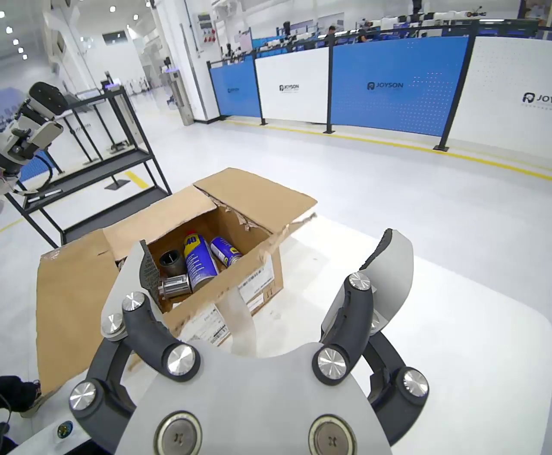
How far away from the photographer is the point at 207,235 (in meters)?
0.57

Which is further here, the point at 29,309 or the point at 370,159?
the point at 370,159

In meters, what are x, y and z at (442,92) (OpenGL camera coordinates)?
(1.854, 1.353, -1.858)

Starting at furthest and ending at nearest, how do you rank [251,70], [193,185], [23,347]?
1. [251,70]
2. [23,347]
3. [193,185]

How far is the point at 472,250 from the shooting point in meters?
1.18

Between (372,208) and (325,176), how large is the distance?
629 mm

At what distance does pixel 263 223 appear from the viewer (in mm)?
381

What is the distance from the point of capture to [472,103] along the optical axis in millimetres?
1725

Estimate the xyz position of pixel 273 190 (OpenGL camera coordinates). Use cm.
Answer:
(3.0, 8.0, -46.3)

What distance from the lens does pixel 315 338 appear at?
1.240 ft

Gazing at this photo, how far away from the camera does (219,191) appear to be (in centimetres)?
49.3

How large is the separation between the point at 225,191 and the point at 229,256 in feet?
0.50

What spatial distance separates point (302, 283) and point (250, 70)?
4.08 m

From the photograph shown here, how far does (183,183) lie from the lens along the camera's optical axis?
2447 mm

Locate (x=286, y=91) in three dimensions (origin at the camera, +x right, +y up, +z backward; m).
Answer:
(0.441, 2.132, -3.175)

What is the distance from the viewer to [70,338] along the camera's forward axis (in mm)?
272

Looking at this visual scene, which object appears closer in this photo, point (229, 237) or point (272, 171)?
point (229, 237)

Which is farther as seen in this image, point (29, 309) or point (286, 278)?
point (29, 309)

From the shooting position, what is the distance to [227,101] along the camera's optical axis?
4.14 metres

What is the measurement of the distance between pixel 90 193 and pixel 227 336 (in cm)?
304.9

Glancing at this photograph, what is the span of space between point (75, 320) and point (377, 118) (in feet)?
10.34

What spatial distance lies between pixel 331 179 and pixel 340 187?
150 millimetres

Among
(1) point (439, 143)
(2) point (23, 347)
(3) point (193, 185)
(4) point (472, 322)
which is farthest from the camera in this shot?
(1) point (439, 143)
